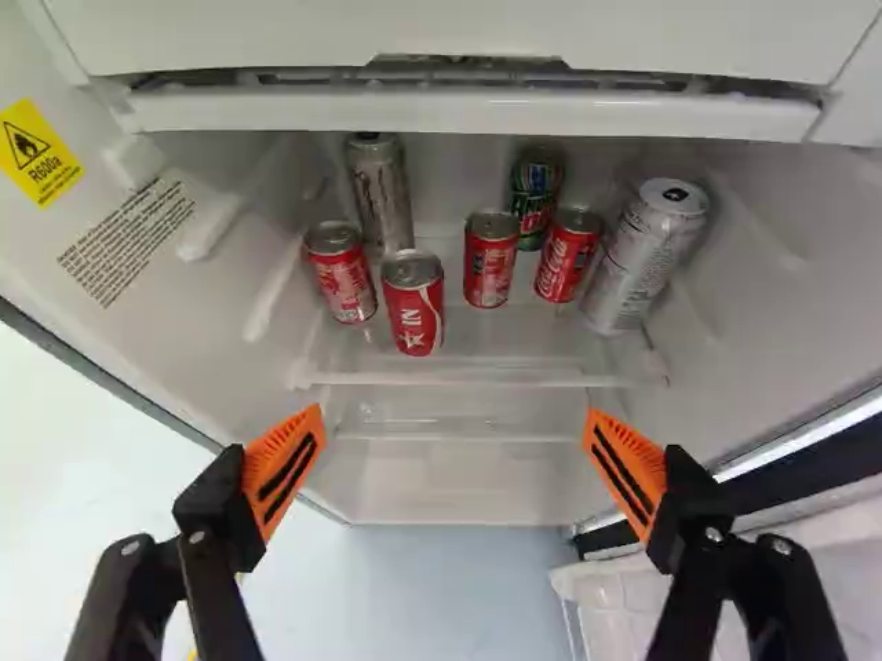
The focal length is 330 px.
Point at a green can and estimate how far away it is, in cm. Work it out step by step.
Position in the image: (538, 168)
Edge pixels: (509, 197), (557, 197)
Size in the image = 557 - 509 = 48 px
Physical size: about 5.8 cm
Distance = focal length * physical size / size in the image = 330 * 5.8 / 48 = 39.9 cm
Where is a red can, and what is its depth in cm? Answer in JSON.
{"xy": [411, 271], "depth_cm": 29.4}
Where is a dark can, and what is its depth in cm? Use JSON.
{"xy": [491, 233], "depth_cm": 33.0}
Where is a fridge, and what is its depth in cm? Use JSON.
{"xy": [160, 265], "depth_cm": 19.0}
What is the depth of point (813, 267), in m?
0.197
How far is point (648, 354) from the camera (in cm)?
35.8
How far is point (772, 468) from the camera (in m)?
0.238
